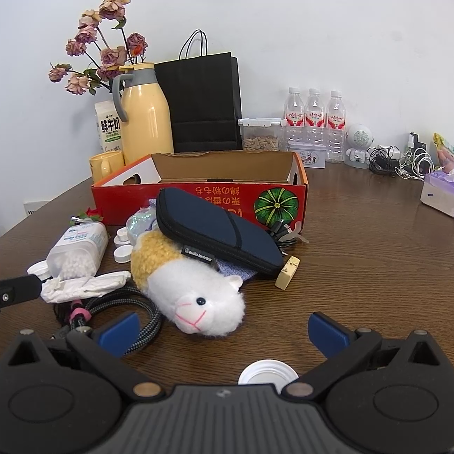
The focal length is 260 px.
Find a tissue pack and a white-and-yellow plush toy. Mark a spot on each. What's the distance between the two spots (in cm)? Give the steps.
Tissue pack: pixel (444, 195), depth: about 38.5 cm
White-and-yellow plush toy: pixel (189, 282), depth: about 19.4 cm
Offset in the image plane: about 50.3 cm
Depth offset = 38.5 - 19.4 = 19.1 cm
Distance = sqrt(offset in the image plane^2 + depth offset^2) = sqrt(50.3^2 + 19.1^2) = 53.8 cm
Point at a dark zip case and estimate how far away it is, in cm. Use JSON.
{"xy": [220, 233], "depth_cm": 22.4}
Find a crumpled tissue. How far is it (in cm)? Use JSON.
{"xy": [84, 282], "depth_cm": 23.2}
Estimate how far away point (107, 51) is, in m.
0.490
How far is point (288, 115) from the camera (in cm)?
66.5
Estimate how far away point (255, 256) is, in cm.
24.0
